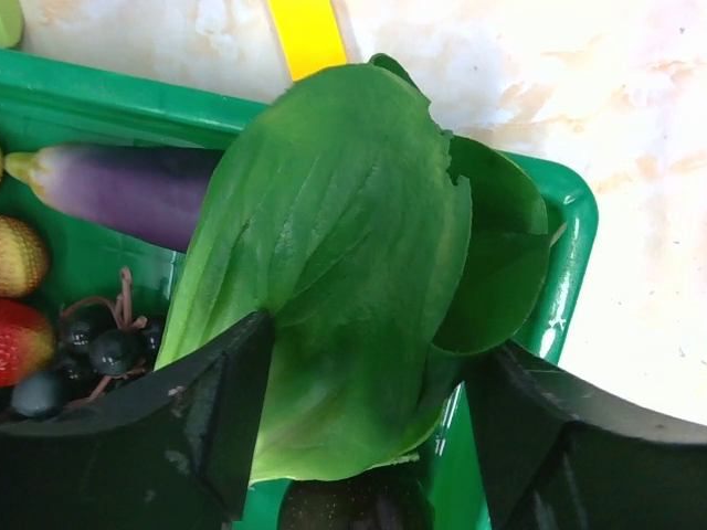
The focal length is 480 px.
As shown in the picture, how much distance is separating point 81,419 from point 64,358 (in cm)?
15.4

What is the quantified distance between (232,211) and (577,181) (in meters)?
0.10

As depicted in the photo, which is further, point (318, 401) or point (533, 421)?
point (318, 401)

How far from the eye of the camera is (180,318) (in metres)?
0.14

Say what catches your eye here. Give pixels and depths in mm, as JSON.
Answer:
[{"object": "purple eggplant", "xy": [118, 188], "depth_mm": 185}, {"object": "yellow block", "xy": [306, 34], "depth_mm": 197}, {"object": "broad bok choy leaf", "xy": [350, 221], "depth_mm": 116}]

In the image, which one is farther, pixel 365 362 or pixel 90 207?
pixel 90 207

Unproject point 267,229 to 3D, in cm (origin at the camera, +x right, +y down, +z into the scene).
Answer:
(-2.2, -0.9, 12.4)

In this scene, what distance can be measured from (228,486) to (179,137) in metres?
0.14

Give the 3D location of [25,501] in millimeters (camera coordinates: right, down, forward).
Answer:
(-33, 24, 49)

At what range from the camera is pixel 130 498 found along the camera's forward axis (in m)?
0.06

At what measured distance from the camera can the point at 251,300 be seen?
0.13m

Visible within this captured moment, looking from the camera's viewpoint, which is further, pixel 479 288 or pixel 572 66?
pixel 572 66

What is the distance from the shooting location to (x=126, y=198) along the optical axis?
0.18 metres

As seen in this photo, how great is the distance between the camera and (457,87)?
0.21m

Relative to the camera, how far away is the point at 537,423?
8.2 centimetres

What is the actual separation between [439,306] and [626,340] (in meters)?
0.14

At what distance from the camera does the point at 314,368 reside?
0.12 m

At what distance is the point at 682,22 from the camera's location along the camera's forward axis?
194 millimetres
